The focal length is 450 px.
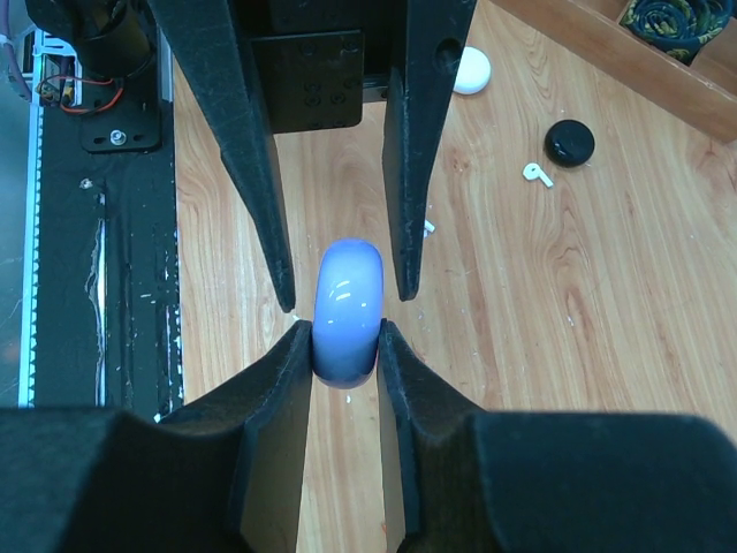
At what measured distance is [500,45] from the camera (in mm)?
482

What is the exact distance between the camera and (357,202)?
42.6 cm

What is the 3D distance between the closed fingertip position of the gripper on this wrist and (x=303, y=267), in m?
0.26

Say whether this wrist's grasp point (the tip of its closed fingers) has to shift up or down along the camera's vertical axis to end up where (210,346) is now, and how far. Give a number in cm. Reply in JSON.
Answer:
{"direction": "down", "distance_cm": 4.3}

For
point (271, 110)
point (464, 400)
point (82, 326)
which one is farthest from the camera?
point (82, 326)

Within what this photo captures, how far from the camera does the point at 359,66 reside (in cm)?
15.8

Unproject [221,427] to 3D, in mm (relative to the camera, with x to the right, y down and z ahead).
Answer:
(-21, 23, 66)

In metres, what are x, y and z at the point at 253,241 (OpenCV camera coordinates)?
(-0.102, -0.029, 0.409)

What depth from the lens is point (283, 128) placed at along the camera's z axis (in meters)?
0.18

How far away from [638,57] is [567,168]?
133mm

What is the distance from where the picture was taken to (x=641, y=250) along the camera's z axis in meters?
0.44

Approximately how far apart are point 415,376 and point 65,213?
1.370 ft

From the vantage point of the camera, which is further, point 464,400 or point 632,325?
point 632,325

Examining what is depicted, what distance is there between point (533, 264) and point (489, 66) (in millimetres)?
207

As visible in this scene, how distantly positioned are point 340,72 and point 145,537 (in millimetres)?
154

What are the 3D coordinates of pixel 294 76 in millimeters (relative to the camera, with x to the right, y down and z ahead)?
(-25, -70, 159)

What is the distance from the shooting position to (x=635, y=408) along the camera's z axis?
1.323 feet

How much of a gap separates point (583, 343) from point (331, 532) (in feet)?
0.91

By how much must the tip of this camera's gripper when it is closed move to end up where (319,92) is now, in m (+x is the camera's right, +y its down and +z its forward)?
(-0.011, -0.088, 0.019)

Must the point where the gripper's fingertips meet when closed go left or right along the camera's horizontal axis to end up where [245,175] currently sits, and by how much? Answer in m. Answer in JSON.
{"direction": "left", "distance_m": 0.030}

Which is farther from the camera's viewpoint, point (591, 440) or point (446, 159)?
point (446, 159)

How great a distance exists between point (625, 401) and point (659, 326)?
8.1 centimetres

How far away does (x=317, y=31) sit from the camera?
0.472ft

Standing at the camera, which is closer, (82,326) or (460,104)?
(82,326)

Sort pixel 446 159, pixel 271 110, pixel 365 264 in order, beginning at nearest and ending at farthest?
pixel 365 264 → pixel 271 110 → pixel 446 159

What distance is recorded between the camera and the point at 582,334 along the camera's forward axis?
1.362 ft

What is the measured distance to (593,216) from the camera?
44.4 cm
